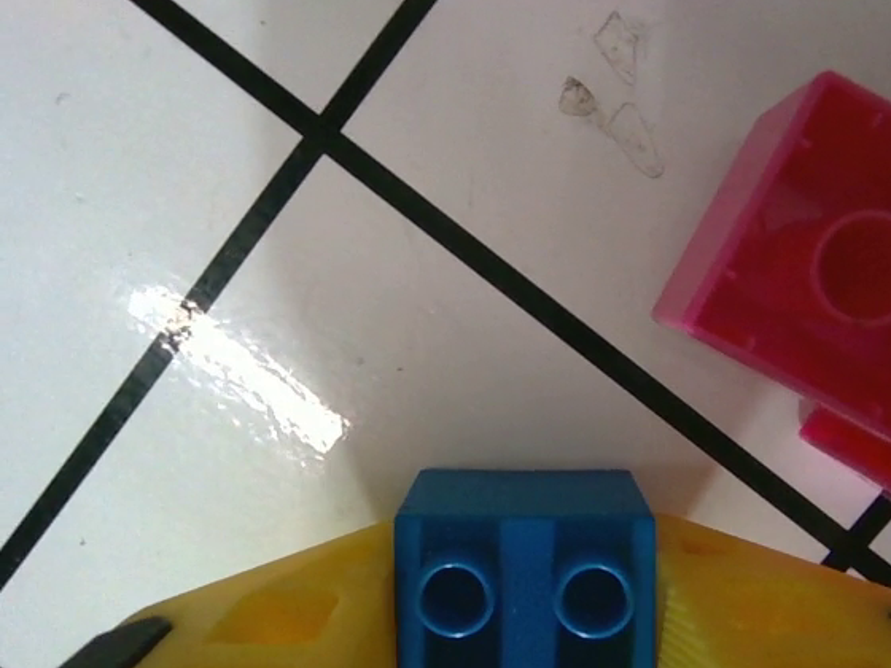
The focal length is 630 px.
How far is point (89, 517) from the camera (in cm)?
9.7
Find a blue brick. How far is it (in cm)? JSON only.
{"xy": [525, 568], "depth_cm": 7.4}
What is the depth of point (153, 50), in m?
0.09
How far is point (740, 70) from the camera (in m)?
0.09
